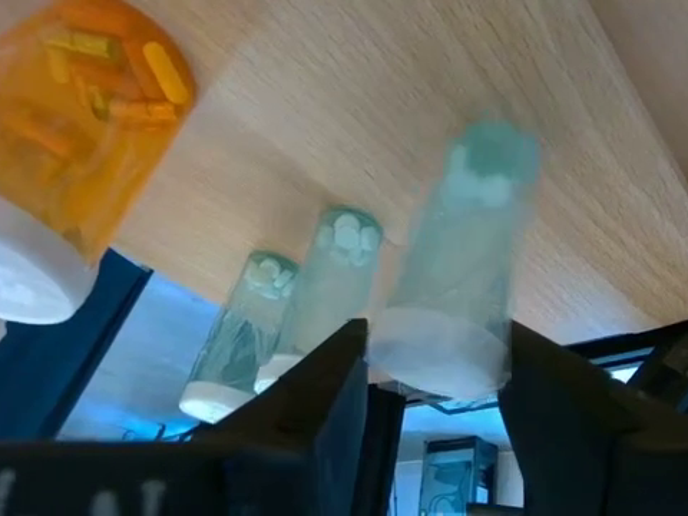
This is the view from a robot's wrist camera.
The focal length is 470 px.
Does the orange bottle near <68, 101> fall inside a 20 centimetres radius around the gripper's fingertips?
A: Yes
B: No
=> A
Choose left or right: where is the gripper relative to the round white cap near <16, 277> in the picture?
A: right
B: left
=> A
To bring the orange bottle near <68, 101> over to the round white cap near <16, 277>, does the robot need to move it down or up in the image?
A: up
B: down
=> B
